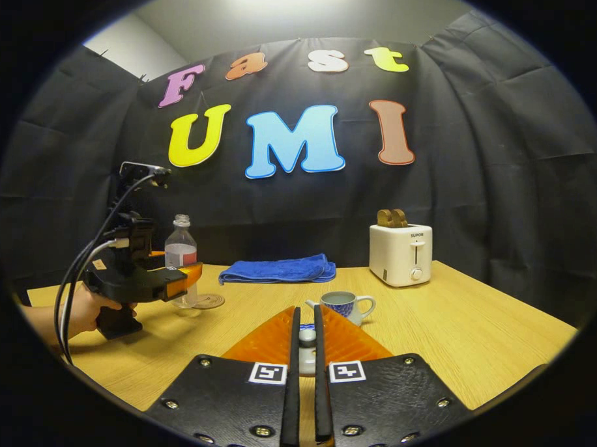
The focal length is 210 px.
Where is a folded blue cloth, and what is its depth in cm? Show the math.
Location: (277, 269)
Edge pixels: (224, 270), (335, 268)
Size in the image = √((335 − 224)² + (270 − 268)²) = 111 px
True size ≈ 34.0 cm
Distance = focal length × true size ÷ size in the image = 210 × 34.0 ÷ 111 = 64.3 cm
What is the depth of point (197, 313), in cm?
34.6
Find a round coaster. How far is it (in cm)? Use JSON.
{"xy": [208, 301], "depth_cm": 40.6}
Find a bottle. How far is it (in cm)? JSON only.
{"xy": [181, 248], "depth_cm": 29.6}
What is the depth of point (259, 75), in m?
0.75
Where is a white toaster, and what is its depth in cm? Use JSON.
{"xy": [401, 255], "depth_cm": 44.2}
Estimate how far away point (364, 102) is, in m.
0.69
